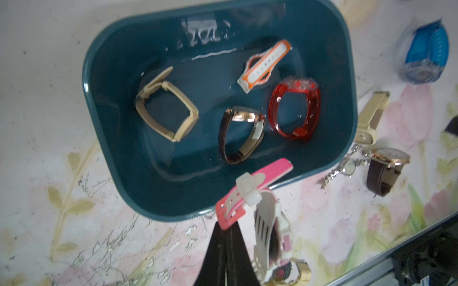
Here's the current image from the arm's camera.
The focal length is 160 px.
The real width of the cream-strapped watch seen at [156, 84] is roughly 2.5 inches.
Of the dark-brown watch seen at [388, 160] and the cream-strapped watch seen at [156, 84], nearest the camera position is the cream-strapped watch.
